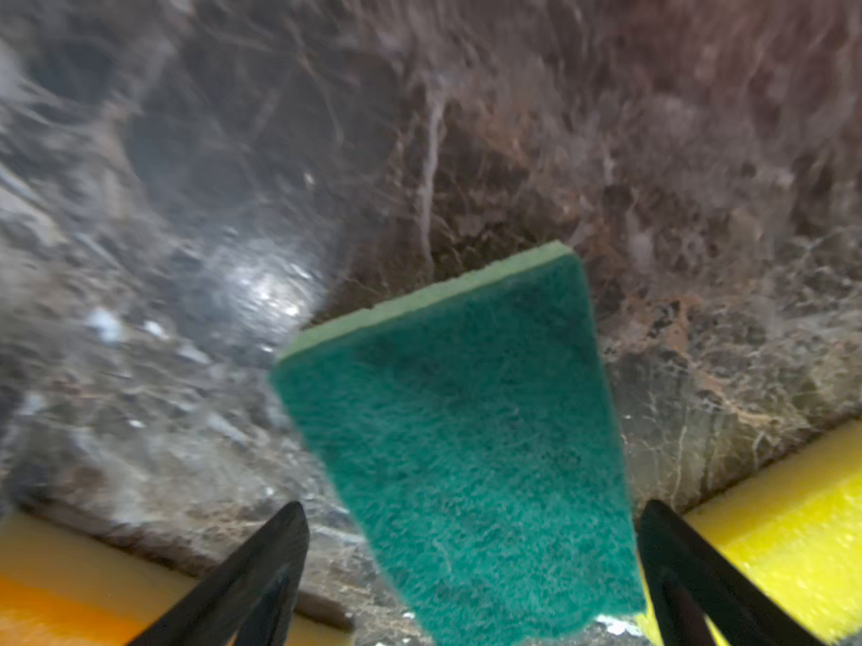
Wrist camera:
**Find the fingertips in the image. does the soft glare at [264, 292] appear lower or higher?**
In the image, the soft glare at [264, 292] appears higher than the fingertips.

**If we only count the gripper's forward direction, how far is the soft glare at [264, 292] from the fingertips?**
That'd be 2.2cm.

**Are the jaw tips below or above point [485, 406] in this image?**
The jaw tips appear below point [485, 406] in the image.

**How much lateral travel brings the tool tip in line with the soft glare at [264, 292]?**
4.9cm left, more or less.

